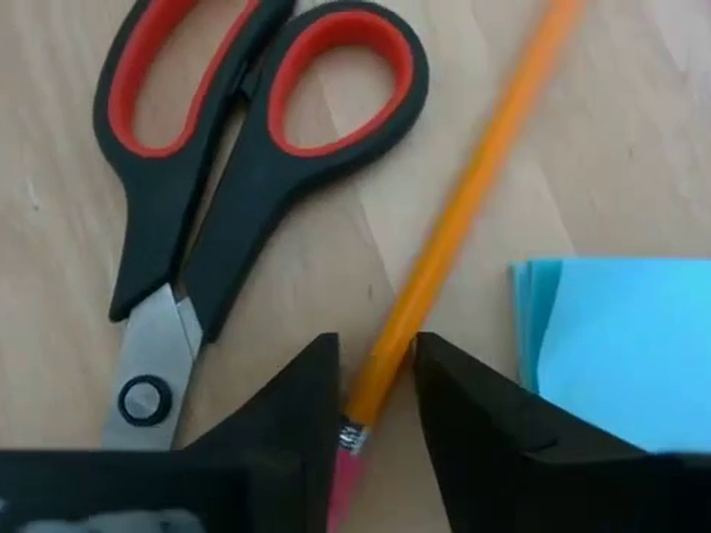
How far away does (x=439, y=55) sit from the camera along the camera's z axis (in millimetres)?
111

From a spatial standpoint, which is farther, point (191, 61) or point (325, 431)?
point (191, 61)

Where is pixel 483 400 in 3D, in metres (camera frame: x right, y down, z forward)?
(0.019, 0.020, 0.073)

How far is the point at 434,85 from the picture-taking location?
11.0cm

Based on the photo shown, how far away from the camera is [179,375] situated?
0.291 ft

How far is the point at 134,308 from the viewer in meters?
0.09

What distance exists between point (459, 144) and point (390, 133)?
1.8 centimetres

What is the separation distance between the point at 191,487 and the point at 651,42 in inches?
5.39

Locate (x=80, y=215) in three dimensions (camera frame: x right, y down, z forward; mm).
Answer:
(-57, -11, 96)

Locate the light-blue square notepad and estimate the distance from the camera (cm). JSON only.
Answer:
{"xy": [659, 348], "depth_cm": 9.5}

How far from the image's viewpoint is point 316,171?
97 mm

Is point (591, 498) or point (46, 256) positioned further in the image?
point (46, 256)

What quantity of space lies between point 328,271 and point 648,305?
6.4 centimetres

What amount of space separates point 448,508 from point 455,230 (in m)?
0.05

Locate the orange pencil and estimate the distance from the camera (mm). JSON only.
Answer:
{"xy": [467, 212], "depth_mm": 103}

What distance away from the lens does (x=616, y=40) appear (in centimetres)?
11.7

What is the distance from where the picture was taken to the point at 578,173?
4.34 inches

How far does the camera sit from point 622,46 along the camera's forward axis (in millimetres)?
117

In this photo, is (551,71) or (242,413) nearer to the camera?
(242,413)

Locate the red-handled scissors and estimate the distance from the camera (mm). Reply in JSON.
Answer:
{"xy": [228, 176], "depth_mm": 94}
